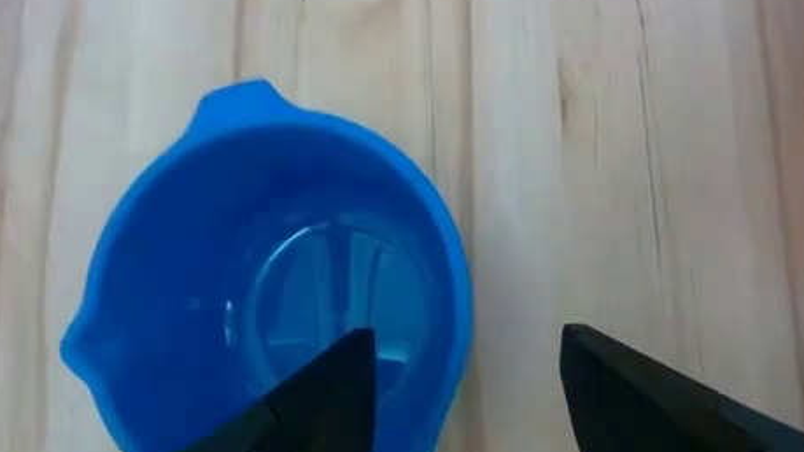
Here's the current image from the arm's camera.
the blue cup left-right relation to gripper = left
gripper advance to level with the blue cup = 4.8 centimeters
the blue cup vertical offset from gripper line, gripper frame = 0.6 centimeters up
